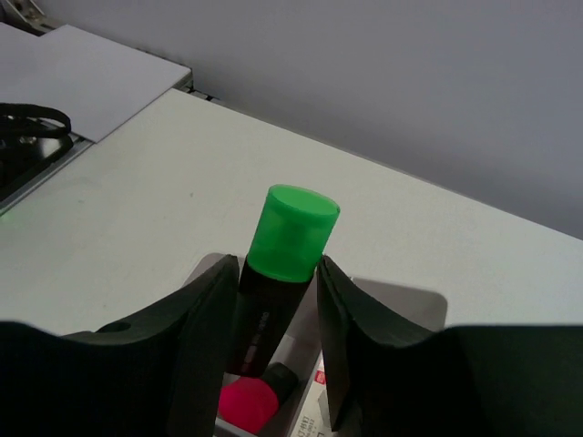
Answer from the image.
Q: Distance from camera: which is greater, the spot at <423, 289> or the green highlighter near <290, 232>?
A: The spot at <423, 289>
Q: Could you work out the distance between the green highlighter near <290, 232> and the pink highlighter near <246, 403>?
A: 9.8 cm
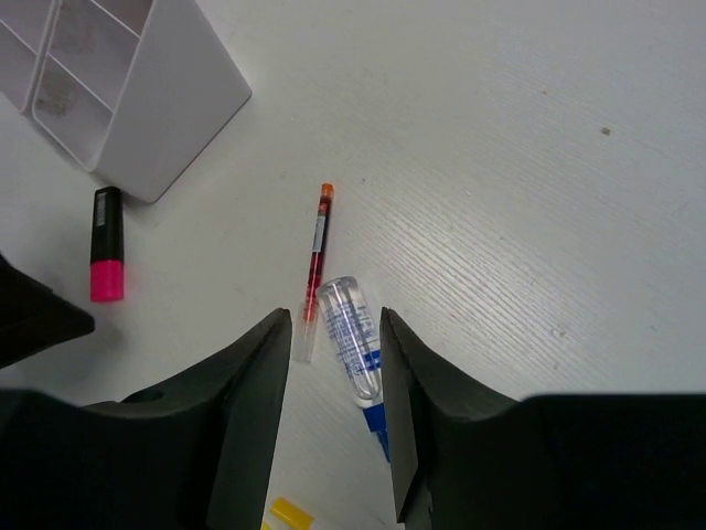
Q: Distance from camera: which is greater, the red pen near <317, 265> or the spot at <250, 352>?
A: The red pen near <317, 265>
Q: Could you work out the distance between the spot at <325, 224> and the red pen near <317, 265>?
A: 3.4 cm
